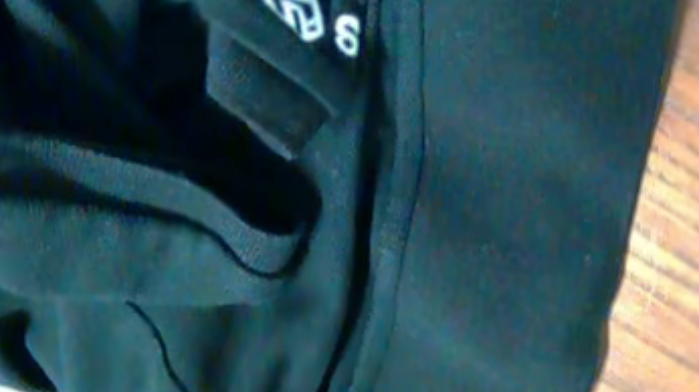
The estimated depth of the shirt seen at (514, 269) from the camera is 17 centimeters.
The camera sees the white printed label seen at (308, 21) at a depth of 16 centimeters.
The estimated depth of the surface at (261, 217) from the camera is 16 centimeters.
Seen from the camera, the surface at (360, 136) lies at a depth of 16 centimeters.
